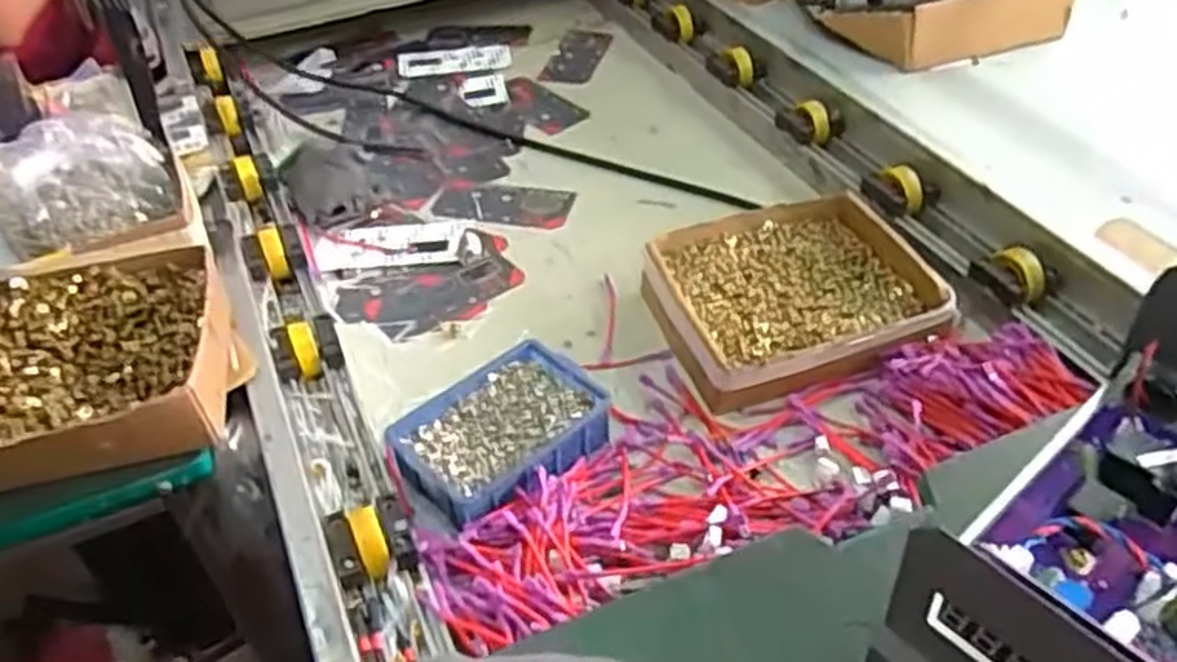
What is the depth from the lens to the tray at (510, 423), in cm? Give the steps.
Opposite edges: (411, 488), (590, 376)
True size across the line of sight ≈ 15.8 cm
Size in pixels = √((590 − 411)² + (488 − 376)²) = 211 px
Focal length ≈ 920 px
Distance = focal length × true size ÷ size in pixels = 920 × 15.8 ÷ 211 = 68.9 cm
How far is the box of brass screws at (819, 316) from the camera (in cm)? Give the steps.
Opposite edges: (664, 336), (918, 252)
True size across the line of sight ≈ 23.4 cm
Size in pixels = √((918 − 664)² + (336 − 252)²) = 268 px
Distance = focal length × true size ÷ size in pixels = 920 × 23.4 ÷ 268 = 80.3 cm
